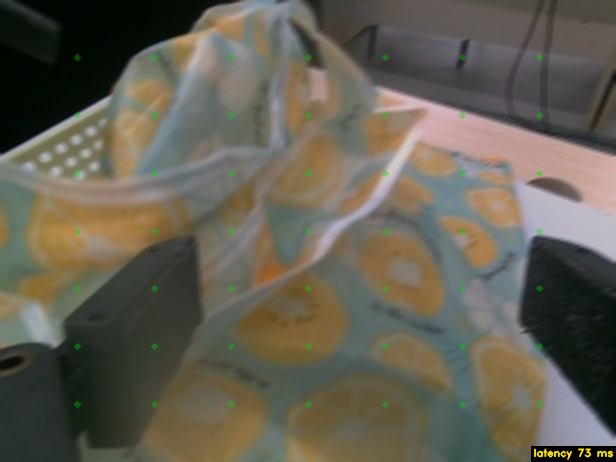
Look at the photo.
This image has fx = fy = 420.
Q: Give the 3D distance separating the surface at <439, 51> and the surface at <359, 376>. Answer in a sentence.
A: The distance from the surface at <439, 51> to the surface at <359, 376> is 1978 mm.
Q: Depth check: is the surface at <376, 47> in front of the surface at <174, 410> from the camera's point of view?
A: no
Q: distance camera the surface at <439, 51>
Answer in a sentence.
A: The surface at <439, 51> has a depth from the camera of 1843 mm.
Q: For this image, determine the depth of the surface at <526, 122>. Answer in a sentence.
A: The surface at <526, 122> lies at roughly 1411 mm from the camera.
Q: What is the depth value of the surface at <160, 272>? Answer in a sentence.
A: The surface at <160, 272> sits 81 mm from the camera.
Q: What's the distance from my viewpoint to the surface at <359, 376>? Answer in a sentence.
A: The range from the camera to the surface at <359, 376> is 156 mm.
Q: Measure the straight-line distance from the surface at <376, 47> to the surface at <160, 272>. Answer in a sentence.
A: Between the surface at <376, 47> and the surface at <160, 272>, the distance is 2091 mm.
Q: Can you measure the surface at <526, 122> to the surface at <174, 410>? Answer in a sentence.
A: The estimated distance from the surface at <174, 410> to the surface at <526, 122> is 1553 mm.
